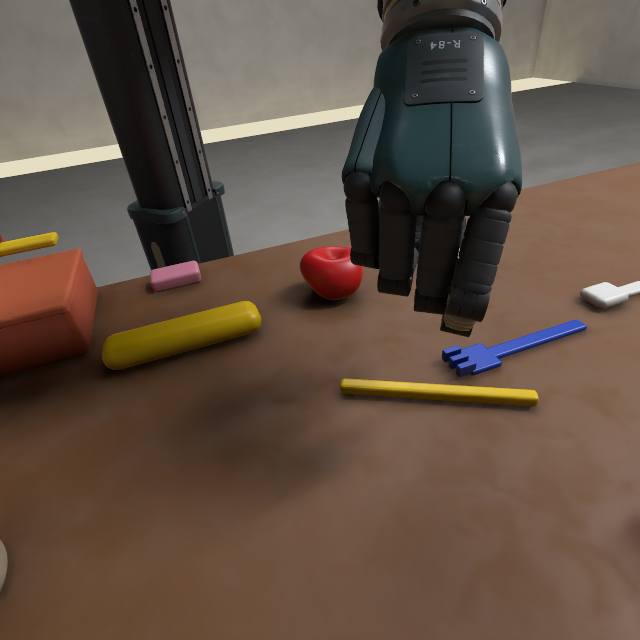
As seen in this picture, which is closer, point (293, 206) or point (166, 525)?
point (166, 525)

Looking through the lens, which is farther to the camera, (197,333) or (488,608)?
(197,333)

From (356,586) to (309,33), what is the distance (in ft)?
21.528

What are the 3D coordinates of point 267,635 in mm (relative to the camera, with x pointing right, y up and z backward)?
(-23, -139, -190)

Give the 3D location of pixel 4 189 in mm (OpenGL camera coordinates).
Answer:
(-3084, 1276, -4201)

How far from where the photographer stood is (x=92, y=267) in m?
2.617

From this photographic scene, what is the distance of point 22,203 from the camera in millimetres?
3784

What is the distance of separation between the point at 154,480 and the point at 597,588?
0.236 m

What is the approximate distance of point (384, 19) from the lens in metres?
0.221

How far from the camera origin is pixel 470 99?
18.5cm

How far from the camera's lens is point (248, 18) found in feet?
17.176

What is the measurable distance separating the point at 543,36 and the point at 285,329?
8.291 metres

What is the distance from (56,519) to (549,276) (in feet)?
1.410

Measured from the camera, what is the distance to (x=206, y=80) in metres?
5.429

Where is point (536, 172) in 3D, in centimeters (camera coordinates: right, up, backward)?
(166.7, 113.6, -331.0)

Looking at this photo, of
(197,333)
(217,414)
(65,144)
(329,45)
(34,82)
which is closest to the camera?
(217,414)

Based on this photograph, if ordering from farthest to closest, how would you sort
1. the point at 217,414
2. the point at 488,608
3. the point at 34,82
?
the point at 34,82 → the point at 217,414 → the point at 488,608

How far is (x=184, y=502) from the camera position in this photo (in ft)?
0.807

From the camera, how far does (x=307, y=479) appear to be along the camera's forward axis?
251mm

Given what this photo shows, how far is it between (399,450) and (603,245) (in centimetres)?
34.4

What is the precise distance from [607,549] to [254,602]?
170 mm

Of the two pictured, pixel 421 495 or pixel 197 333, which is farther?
pixel 197 333

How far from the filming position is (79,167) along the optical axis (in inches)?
183.38
